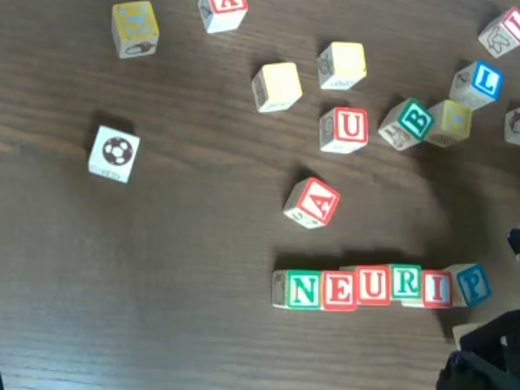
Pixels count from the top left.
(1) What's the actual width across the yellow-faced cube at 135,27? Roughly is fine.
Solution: 0.03 metres.
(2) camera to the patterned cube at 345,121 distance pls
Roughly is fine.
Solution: 0.39 metres.
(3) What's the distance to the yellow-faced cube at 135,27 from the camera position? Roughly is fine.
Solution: 0.35 metres.
